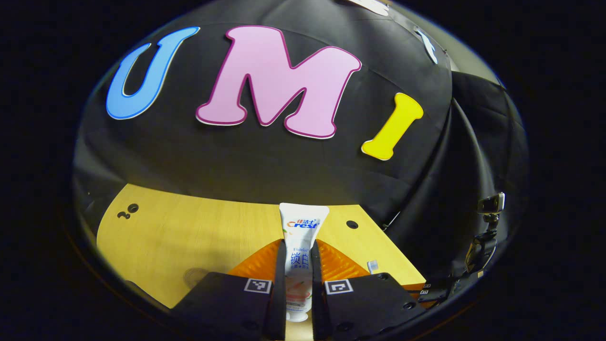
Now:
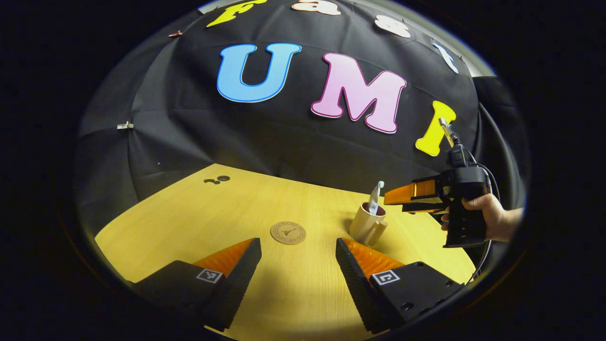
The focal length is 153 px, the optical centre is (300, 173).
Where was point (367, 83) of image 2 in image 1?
[293, 65]
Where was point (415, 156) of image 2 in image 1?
[361, 162]
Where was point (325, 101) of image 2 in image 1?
[217, 100]
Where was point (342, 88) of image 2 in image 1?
[246, 76]
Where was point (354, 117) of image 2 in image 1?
[266, 121]
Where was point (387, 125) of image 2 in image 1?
[320, 127]
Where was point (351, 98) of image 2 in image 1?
[261, 91]
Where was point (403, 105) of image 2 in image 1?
[350, 97]
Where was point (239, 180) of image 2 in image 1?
[148, 209]
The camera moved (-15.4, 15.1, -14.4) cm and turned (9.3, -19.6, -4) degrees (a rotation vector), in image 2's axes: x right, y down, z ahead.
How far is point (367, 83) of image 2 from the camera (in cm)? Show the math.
Match in image 1: (293, 65)
Lens distortion: too large to triangulate
Depth by eye ≈ 44.6 cm
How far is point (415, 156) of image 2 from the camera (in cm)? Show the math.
Match in image 1: (361, 162)
Lens distortion: too large to triangulate
Depth by eye ≈ 57.8 cm
